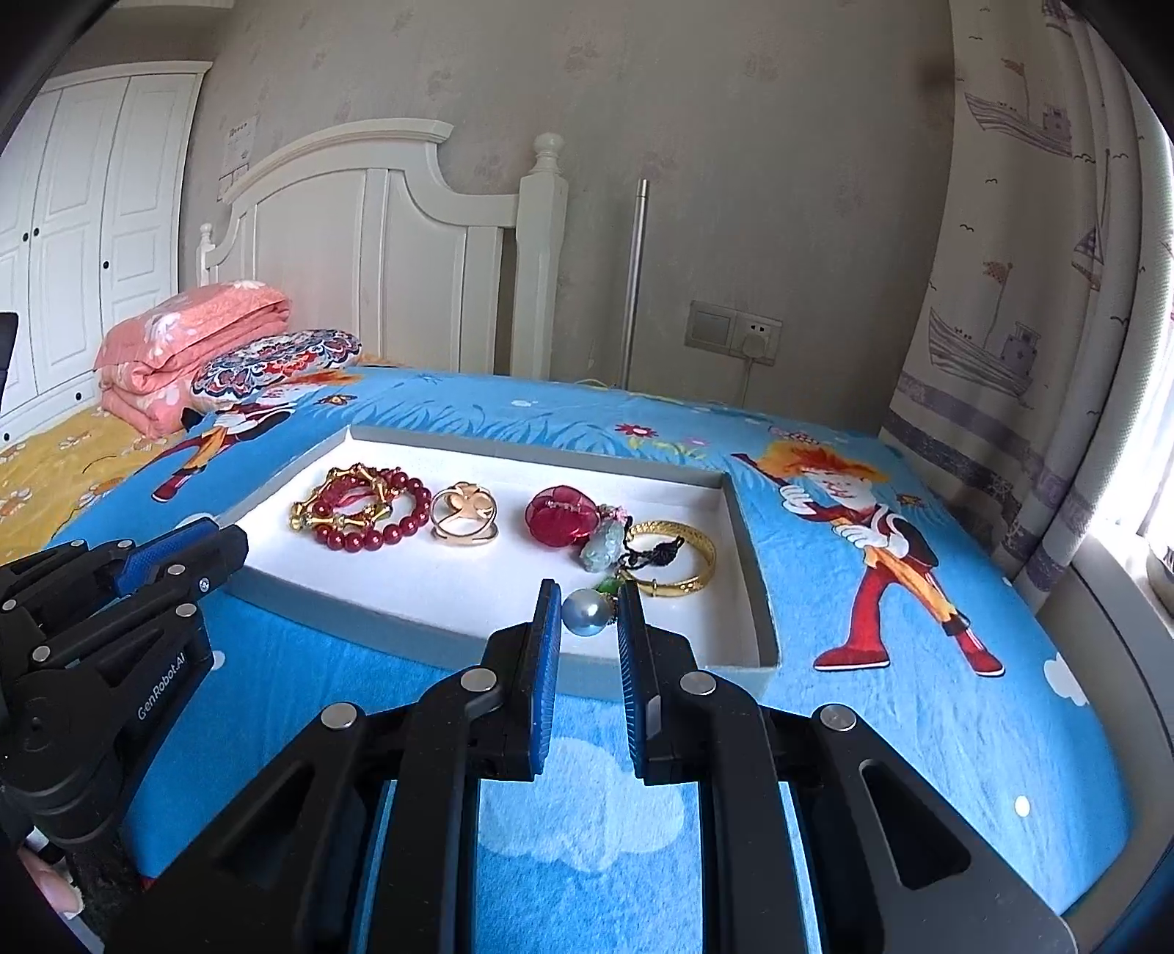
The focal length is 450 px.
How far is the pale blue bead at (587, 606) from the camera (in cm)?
12.9
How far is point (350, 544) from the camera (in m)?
0.230
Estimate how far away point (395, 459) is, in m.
0.312
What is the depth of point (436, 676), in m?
0.174
